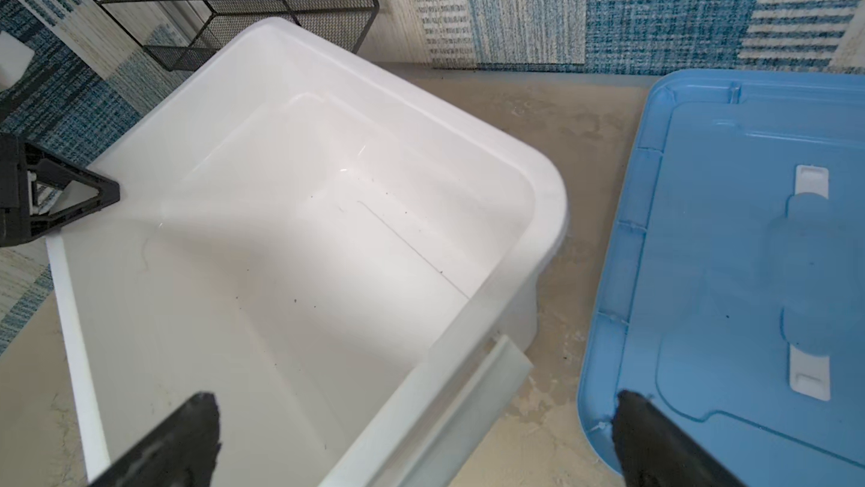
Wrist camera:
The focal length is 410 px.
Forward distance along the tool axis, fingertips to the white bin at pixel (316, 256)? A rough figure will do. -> Looks like 272 mm.
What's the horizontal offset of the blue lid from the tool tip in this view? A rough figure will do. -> That's 258 mm right.
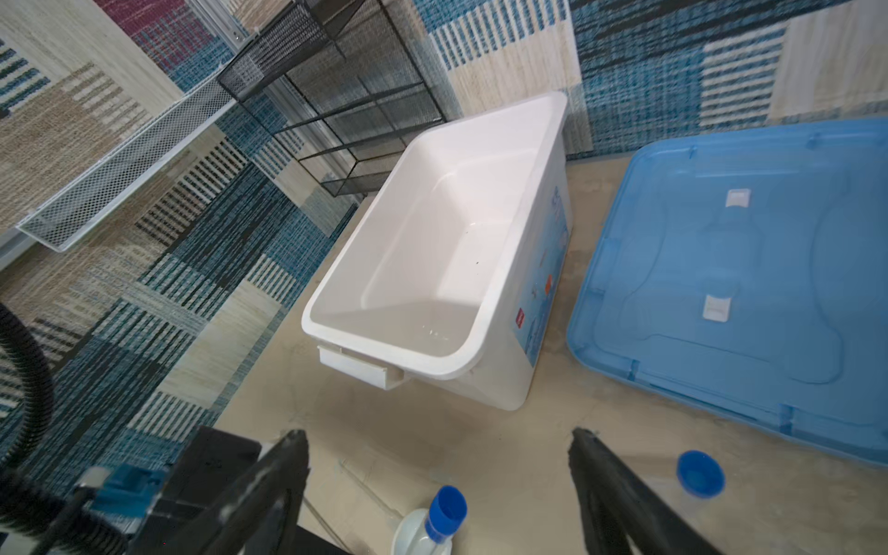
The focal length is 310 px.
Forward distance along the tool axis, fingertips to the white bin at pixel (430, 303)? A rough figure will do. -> Looks like 362 mm.
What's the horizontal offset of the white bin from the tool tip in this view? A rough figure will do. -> That's 9 mm left.
